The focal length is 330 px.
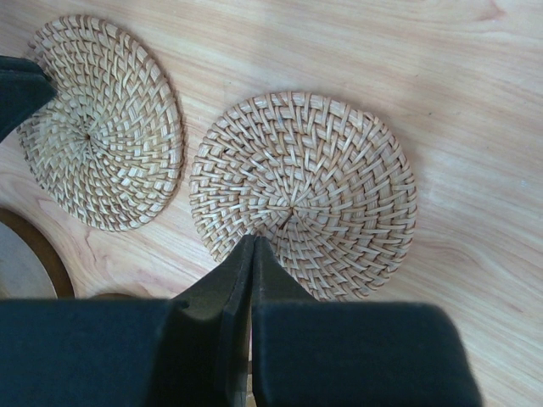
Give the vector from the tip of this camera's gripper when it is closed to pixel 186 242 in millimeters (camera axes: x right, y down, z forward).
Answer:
(-37, 2, 24)

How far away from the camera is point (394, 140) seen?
12.2 cm

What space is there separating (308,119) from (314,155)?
14 mm

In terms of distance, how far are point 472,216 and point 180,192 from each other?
128 millimetres

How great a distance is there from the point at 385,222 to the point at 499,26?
0.075 meters

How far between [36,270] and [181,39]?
0.565 ft

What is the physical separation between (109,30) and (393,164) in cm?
13.6

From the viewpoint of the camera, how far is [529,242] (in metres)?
0.120

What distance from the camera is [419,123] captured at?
12.1 centimetres

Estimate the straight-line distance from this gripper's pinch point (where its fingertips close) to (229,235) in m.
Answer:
0.014

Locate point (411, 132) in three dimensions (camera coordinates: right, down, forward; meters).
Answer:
(0.053, -0.026, 0.122)

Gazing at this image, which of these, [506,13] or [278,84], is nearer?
[506,13]

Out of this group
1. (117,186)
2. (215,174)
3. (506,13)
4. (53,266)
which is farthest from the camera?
(53,266)

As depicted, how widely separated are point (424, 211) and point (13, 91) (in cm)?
18.6

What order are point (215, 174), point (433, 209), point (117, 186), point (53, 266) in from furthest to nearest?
point (53, 266) > point (117, 186) > point (215, 174) > point (433, 209)

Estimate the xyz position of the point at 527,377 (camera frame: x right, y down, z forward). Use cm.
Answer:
(10.6, 7.3, 13.5)

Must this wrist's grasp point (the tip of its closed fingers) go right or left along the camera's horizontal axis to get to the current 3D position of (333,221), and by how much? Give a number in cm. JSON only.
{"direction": "right", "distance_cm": 3.3}

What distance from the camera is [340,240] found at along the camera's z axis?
0.450 feet

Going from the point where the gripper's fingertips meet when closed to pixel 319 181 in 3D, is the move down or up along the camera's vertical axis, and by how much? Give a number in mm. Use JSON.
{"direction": "up", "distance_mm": 27}

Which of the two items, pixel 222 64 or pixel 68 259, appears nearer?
pixel 222 64

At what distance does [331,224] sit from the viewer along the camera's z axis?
13.7cm

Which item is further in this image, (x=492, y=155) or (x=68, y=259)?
(x=68, y=259)

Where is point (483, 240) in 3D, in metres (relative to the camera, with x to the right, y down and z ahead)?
(0.082, 0.015, 0.125)

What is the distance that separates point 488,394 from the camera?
14.3 centimetres

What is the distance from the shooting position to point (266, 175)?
0.463ft

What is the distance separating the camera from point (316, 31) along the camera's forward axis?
123mm

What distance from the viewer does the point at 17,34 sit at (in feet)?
0.559
